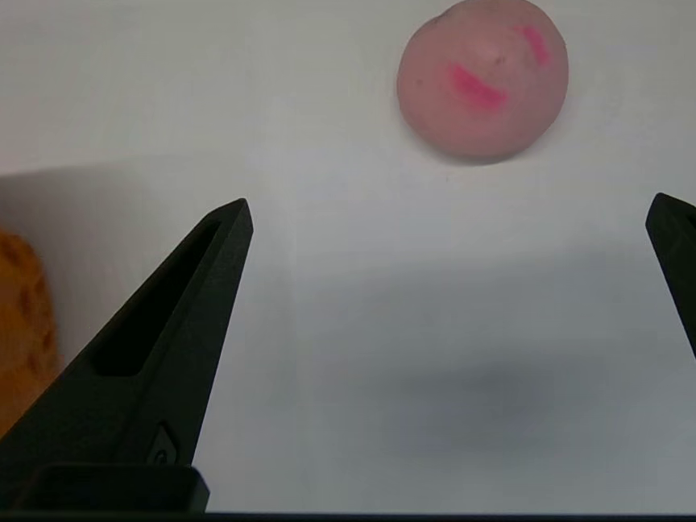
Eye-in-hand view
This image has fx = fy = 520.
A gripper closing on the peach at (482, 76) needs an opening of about 6.9 cm.
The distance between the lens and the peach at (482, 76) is 18.9 cm.
